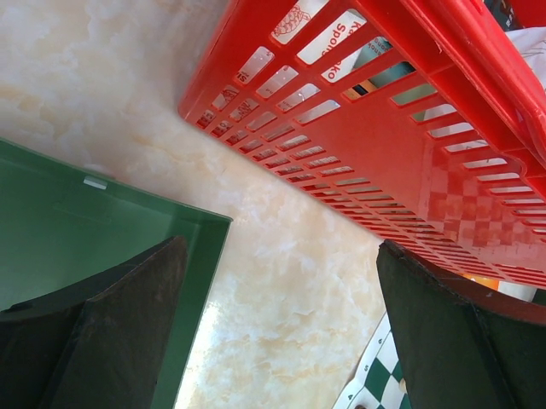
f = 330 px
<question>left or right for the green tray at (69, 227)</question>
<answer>left</answer>
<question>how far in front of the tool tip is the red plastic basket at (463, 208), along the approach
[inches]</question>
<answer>~2.8 in</answer>
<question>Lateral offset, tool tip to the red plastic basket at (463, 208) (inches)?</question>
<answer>5.2 in to the right</answer>
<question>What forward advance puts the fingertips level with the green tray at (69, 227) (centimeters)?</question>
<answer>~6.1 cm</answer>
